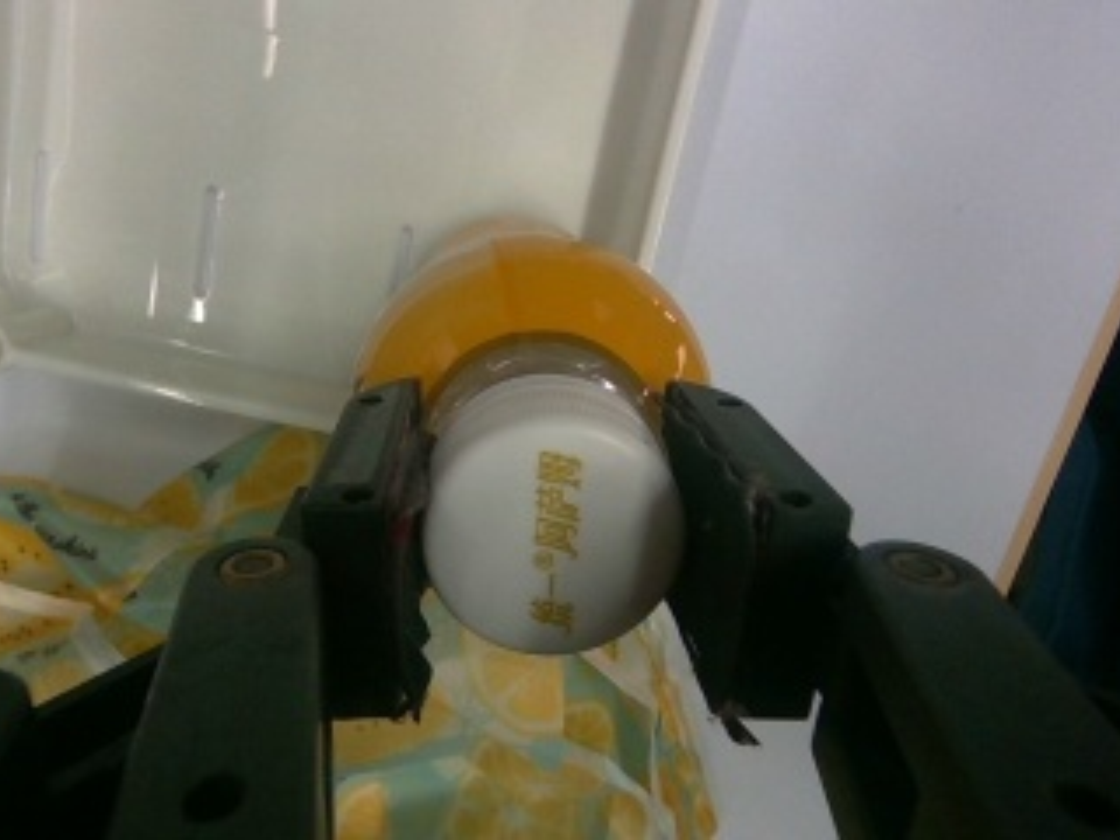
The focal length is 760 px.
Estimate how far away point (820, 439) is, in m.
0.260
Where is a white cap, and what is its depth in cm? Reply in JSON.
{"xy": [558, 512], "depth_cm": 8.7}
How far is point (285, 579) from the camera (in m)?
0.072
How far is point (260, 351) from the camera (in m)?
0.252
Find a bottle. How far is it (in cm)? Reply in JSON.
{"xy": [540, 341], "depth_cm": 11.6}
